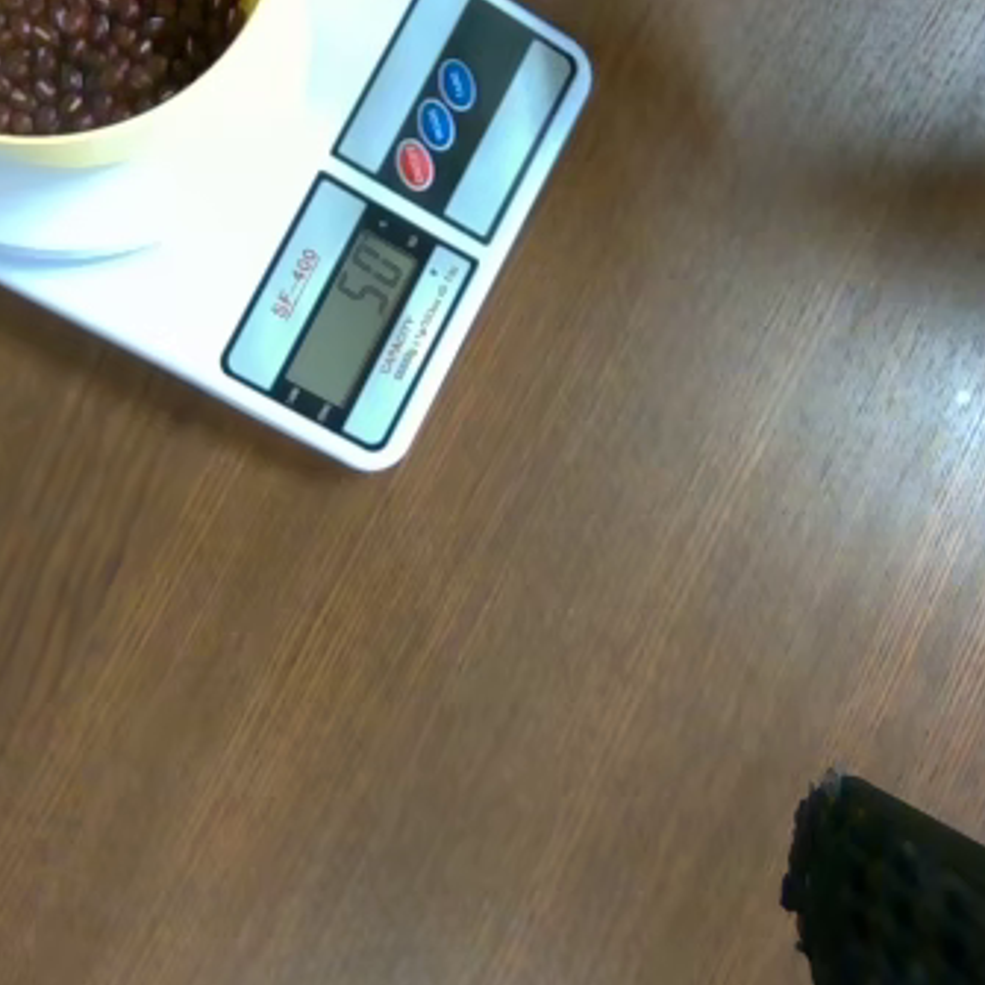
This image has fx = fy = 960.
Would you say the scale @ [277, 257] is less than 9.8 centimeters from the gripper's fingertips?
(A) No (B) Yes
A
